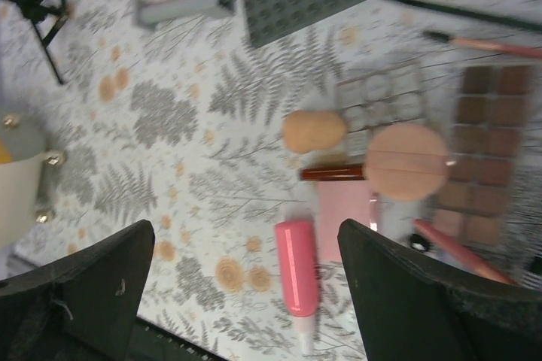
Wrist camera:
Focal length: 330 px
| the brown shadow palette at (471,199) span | 5.0 in |
